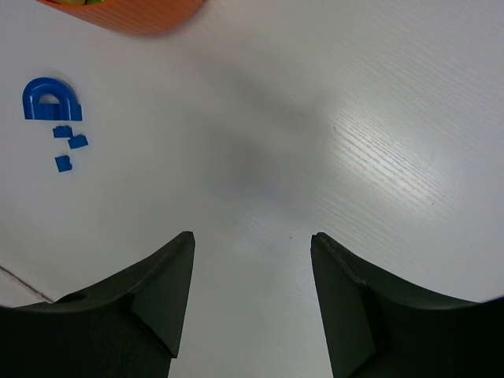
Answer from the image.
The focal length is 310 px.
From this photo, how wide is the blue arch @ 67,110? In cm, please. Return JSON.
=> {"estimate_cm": 4.8}
